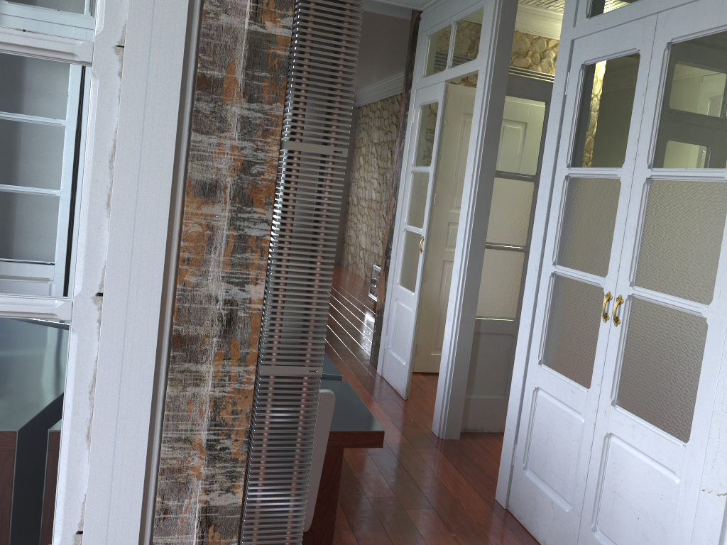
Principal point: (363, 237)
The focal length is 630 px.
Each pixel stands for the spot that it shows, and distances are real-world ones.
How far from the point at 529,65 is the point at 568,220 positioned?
2655 millimetres

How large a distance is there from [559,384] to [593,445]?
30 centimetres

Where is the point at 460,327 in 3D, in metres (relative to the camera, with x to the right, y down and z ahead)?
(0.57, 0.53, 3.67)

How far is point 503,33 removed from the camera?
139 inches

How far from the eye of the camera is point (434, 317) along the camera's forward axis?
4994 millimetres

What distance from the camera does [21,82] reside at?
1017 mm

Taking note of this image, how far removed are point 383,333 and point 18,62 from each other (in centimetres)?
403

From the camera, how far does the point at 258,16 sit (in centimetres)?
107

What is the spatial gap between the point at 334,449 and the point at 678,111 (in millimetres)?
1759

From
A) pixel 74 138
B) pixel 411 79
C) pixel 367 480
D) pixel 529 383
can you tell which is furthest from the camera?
pixel 411 79

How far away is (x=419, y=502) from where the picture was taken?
2.94 m

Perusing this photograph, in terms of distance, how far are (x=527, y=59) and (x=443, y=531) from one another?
12.0 ft

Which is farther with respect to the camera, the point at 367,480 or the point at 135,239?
the point at 367,480

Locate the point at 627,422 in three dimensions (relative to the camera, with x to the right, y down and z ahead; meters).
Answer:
(0.94, 0.66, 2.25)

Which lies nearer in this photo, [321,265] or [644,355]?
[321,265]

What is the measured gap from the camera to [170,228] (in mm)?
1094

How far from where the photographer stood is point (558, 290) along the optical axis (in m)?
2.75

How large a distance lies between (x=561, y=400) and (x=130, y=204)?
2.13 metres

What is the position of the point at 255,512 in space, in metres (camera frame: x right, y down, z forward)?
(-0.20, 0.50, 1.15)

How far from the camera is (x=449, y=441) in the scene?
3.71 m

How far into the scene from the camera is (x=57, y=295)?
107cm

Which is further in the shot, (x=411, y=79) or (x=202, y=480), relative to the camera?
(x=411, y=79)

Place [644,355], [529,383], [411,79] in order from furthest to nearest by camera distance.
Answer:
[411,79]
[529,383]
[644,355]
